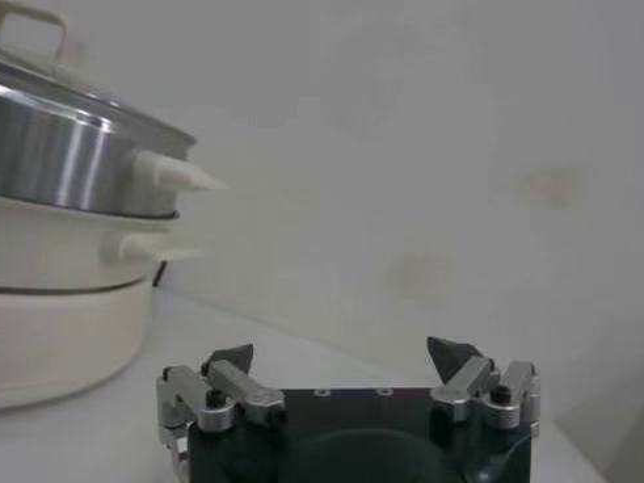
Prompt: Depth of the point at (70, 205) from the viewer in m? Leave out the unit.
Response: 0.276

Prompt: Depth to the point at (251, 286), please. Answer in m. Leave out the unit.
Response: 0.650

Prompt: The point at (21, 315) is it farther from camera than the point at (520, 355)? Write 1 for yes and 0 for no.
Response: 0

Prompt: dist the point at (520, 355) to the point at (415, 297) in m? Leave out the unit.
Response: 0.172

